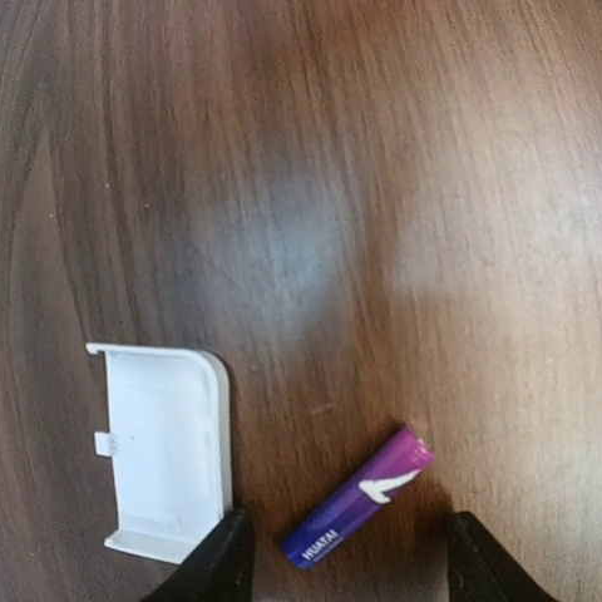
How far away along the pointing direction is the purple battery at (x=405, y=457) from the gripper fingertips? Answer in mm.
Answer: 8
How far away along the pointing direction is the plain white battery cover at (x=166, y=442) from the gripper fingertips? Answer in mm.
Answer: 10
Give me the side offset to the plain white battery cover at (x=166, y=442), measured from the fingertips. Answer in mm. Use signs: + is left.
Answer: 46
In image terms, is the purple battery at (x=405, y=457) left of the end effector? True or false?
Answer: False.
